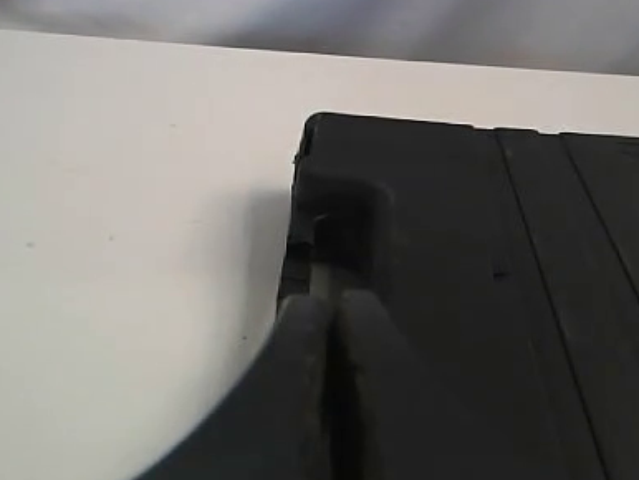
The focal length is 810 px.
Find the distance between the spot at (422, 19) and the spot at (55, 416). (in inches) No need to be exact.

24

what is distance of the spot at (202, 389) to the camera
(in inches) No need to be exact.

15

how far apart the spot at (379, 37) and the spot at (634, 302)
(in inches) No need to be exact.

22

